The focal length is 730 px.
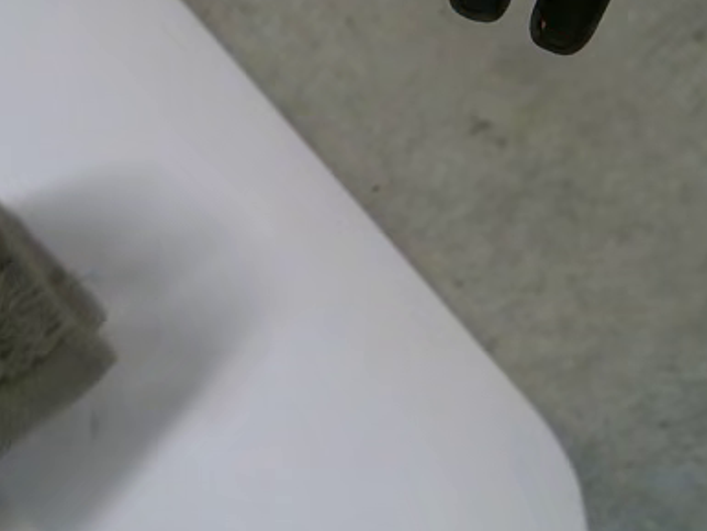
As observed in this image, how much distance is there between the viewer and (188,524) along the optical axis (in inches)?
9.42

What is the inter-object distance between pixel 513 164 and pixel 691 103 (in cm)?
11.9

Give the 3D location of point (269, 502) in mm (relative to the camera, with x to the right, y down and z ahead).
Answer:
(-32, 88, 276)

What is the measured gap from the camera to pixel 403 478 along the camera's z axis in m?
0.362

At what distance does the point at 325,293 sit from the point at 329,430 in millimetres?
102

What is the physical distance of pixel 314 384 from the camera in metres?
0.351

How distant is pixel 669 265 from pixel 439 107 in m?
0.194

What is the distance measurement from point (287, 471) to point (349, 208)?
274mm

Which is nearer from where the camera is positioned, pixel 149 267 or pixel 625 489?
pixel 149 267

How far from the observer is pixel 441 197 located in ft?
1.799

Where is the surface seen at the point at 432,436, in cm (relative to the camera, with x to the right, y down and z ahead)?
(4.2, 9.3, 41.6)

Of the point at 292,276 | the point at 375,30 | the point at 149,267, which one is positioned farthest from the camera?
the point at 375,30

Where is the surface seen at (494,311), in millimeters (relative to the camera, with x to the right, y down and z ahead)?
(106, 34, 570)

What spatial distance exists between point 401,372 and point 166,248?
0.567ft

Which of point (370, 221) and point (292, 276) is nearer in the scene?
point (292, 276)

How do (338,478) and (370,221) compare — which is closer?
(338,478)

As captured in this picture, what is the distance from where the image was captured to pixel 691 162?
1.673 ft

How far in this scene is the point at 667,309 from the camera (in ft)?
1.789

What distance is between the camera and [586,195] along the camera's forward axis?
52.9cm

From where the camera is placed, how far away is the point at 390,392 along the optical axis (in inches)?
16.07

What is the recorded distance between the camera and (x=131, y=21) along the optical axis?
0.435 m

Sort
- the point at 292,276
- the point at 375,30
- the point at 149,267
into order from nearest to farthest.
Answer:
the point at 149,267
the point at 292,276
the point at 375,30

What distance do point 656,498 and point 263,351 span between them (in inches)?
15.69
